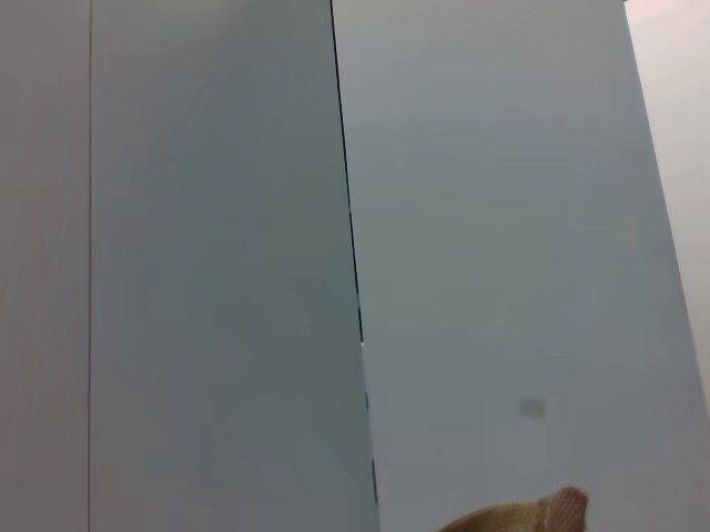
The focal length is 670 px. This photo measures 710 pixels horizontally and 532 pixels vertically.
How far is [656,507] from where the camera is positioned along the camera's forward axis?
2.425 feet

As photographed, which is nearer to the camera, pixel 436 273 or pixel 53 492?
pixel 53 492

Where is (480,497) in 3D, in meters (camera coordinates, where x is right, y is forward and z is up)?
(0.141, 0.720, -0.242)

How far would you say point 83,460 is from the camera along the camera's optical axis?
0.476 m

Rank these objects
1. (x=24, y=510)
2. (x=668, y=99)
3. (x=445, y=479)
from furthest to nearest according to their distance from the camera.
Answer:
(x=668, y=99), (x=445, y=479), (x=24, y=510)

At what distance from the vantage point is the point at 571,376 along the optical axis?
0.761 meters

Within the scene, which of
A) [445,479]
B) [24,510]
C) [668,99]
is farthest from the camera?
[668,99]

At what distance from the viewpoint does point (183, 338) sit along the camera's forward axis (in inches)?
22.41

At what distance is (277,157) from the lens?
719 mm

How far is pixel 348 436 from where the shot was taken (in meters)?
0.702

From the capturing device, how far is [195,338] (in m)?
0.579

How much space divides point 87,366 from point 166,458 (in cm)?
9.8

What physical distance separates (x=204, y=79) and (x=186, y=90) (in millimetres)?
29

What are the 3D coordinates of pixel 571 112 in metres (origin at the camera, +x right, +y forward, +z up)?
(0.274, 0.833, 0.192)

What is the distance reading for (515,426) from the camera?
2.431 ft

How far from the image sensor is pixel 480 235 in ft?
2.576

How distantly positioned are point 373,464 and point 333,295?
18.5cm

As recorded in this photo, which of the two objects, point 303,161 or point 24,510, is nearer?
point 24,510

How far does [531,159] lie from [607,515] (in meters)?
0.410

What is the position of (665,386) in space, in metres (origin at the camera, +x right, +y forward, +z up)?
(0.359, 0.772, -0.133)

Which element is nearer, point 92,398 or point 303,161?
point 92,398

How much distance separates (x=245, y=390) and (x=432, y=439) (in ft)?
0.756

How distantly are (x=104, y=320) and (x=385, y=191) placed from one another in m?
0.378
